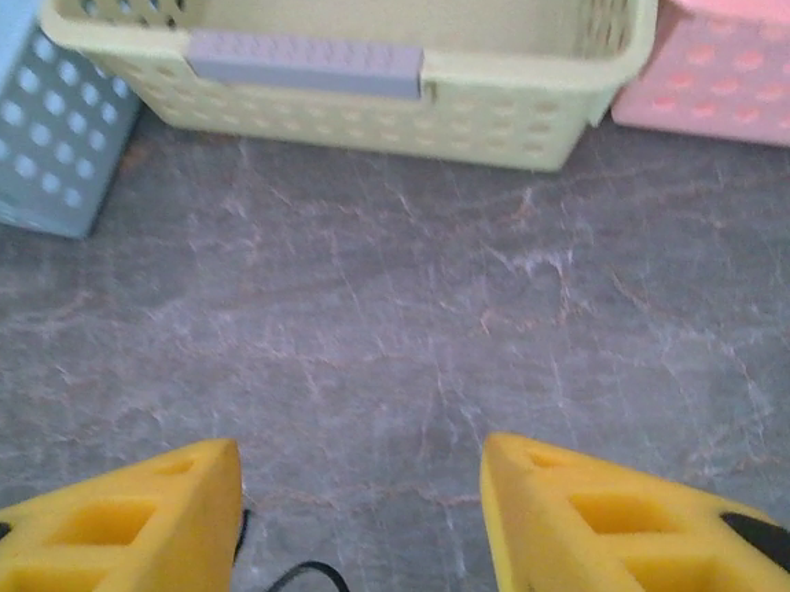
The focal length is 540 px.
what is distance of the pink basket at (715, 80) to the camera 186 mm.
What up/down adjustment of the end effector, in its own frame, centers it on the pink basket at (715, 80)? Up by 47 mm.
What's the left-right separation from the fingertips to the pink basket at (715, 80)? Right by 125 mm.
